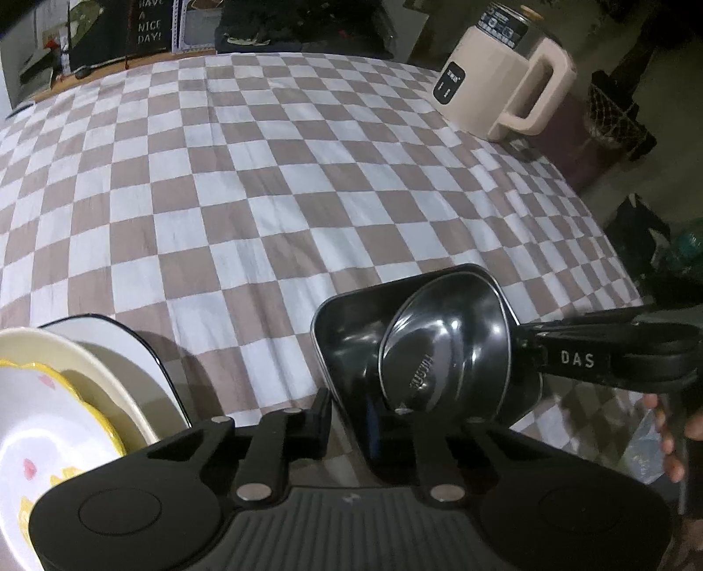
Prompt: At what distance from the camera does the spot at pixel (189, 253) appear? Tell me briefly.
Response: Looks like 203 mm.

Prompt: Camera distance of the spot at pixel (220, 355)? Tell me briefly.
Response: Depth: 182 mm.

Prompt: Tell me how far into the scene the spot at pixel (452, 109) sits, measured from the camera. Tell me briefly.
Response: Looks like 380 mm.

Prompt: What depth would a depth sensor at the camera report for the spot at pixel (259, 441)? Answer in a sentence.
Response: I'd estimate 83 mm.

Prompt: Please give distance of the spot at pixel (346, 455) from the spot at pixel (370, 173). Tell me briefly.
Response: Approximately 244 mm.

